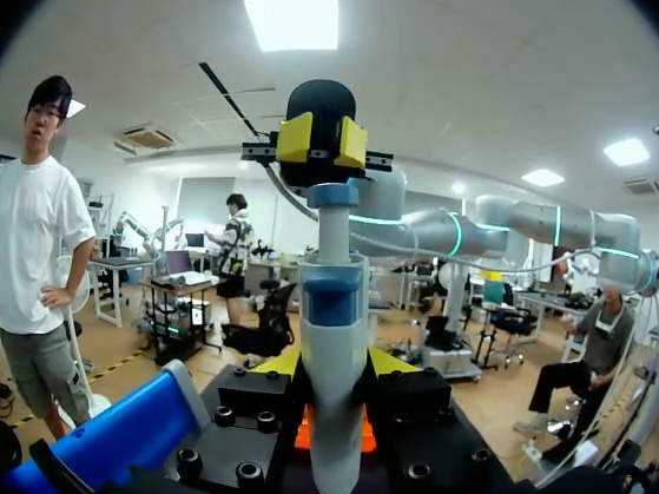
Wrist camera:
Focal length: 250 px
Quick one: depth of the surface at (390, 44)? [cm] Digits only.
133.5
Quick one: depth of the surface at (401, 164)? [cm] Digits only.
373.7
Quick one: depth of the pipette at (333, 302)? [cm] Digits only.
8.5
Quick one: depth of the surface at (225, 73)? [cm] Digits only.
174.0
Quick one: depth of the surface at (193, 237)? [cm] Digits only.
511.7
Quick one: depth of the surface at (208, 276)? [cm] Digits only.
214.0
